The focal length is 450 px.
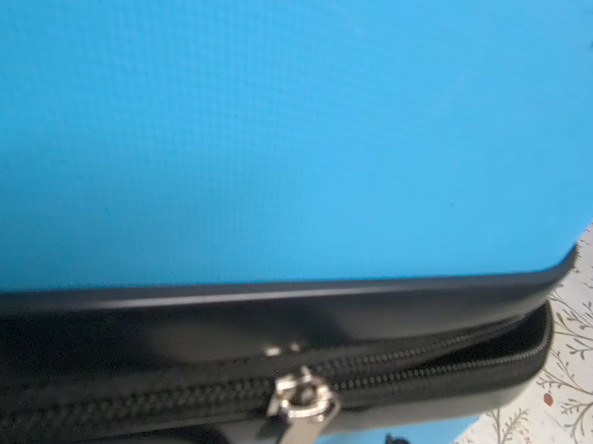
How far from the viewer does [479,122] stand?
0.067 metres

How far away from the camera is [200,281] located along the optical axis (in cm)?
7.0

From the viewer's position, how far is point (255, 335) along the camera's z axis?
76mm

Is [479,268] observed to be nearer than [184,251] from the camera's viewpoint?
No

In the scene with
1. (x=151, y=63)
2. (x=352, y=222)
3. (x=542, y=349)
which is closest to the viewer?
(x=151, y=63)

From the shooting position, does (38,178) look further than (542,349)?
No

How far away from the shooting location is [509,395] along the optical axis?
0.107m

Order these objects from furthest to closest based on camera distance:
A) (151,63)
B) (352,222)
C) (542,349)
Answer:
(542,349)
(352,222)
(151,63)

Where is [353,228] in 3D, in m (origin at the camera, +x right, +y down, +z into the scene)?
(0.009, 0.001, 0.072)

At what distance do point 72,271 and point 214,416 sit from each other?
34 mm

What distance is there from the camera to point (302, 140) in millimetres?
61

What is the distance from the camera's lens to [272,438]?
0.089m

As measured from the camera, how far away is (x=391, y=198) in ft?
0.234

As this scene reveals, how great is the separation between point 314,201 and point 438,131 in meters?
0.021

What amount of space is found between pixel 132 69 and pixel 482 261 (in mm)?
69

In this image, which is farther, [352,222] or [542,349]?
[542,349]

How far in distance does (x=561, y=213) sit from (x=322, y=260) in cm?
4.9

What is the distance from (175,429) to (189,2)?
2.47 inches

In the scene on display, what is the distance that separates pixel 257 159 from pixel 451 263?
0.044 m

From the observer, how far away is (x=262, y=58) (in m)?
0.053

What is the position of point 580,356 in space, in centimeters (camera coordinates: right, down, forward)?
(19.1, 8.4, 30.3)

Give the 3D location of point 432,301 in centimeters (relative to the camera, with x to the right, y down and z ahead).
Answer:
(2.5, 1.4, 8.4)

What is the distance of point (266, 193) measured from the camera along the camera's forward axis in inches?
2.52
